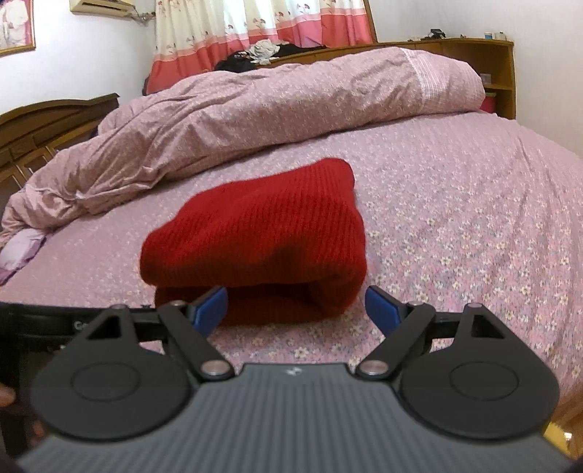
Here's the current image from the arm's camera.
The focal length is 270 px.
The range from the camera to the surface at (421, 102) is 65.6cm.
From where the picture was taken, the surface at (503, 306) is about 17.8cm away.
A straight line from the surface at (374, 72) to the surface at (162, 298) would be 77.3cm long.
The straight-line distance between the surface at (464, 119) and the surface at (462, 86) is 15.0cm.
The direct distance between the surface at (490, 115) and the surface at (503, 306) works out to 73.6cm.
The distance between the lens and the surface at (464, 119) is 61.4cm.
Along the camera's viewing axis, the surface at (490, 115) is 62.6cm out.
